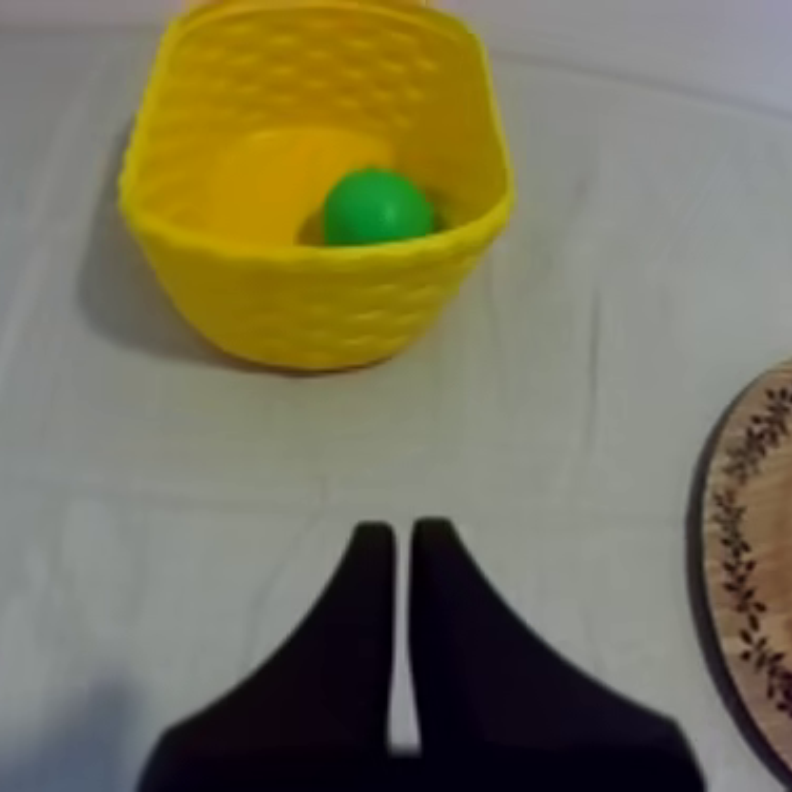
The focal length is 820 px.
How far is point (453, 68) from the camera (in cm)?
47.0
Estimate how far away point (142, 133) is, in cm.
39.2
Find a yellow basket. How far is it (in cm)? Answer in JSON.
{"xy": [314, 295], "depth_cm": 37.9}
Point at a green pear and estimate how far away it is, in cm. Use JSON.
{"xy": [380, 207], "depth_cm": 44.1}
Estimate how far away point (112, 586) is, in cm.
38.8
